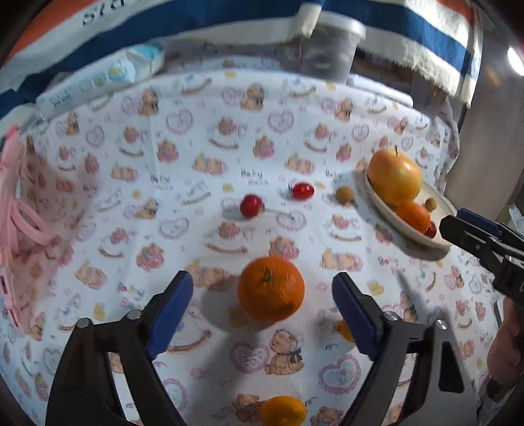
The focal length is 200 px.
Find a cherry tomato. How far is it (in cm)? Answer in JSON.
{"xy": [303, 191], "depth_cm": 24.4}
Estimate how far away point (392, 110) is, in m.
0.24
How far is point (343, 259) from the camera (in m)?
0.19
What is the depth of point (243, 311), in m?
0.15
